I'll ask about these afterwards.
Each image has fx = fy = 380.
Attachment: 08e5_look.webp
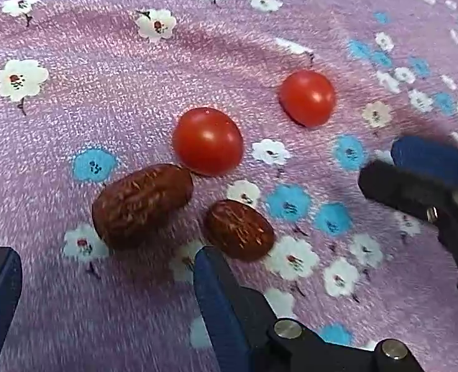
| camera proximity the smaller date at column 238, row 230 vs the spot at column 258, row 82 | The smaller date at column 238, row 230. |
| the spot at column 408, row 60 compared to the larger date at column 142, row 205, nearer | The larger date at column 142, row 205. |
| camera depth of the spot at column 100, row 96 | 0.183 m. |
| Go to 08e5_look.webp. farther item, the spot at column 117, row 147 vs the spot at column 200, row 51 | The spot at column 200, row 51. |
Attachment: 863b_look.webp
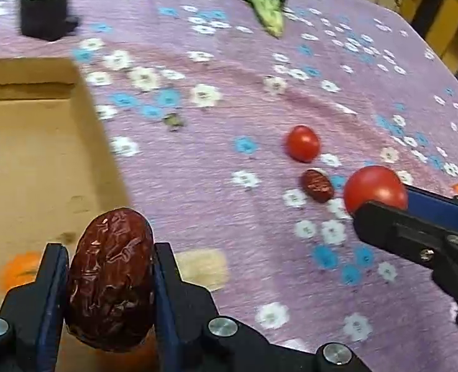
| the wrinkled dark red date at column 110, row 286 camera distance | 0.099 m. |
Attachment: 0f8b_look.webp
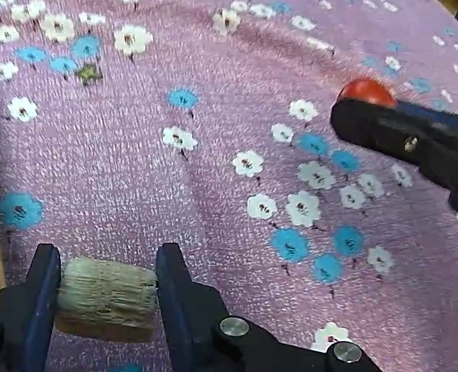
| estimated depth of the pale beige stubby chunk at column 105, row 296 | 0.103 m. |
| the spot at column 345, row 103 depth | 0.153 m. |
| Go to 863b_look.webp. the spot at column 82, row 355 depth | 0.178 m. |
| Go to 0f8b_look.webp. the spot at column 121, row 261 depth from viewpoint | 0.176 m. |
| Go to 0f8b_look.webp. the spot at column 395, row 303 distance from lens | 0.213 m. |
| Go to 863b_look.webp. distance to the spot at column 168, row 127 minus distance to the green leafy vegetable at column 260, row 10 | -0.196 m. |
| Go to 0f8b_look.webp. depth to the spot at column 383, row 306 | 0.209 m. |
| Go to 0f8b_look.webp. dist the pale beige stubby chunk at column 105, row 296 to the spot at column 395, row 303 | 0.182 m. |
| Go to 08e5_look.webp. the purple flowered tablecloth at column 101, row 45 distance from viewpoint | 0.196 m. |
